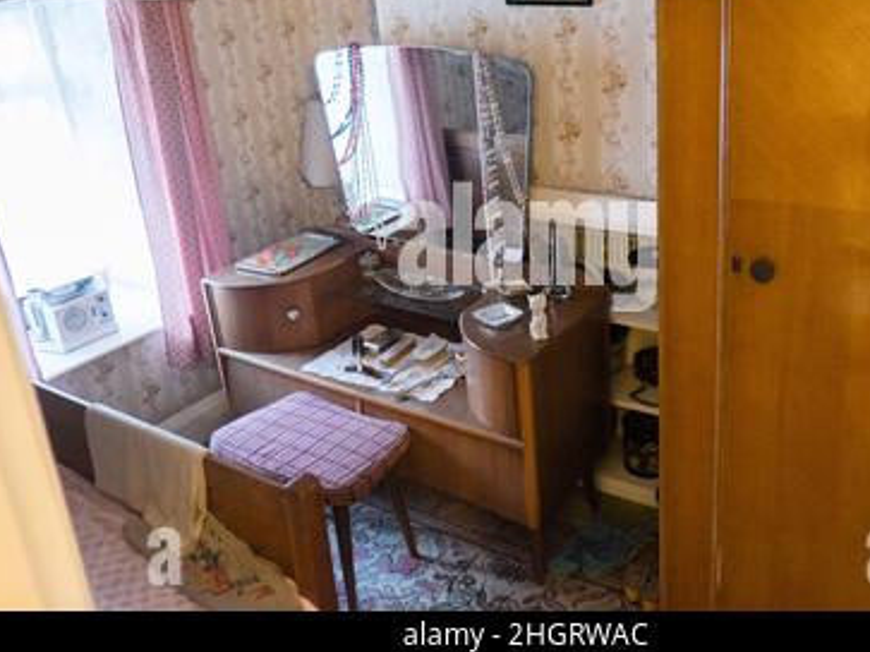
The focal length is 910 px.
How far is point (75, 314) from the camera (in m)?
3.004
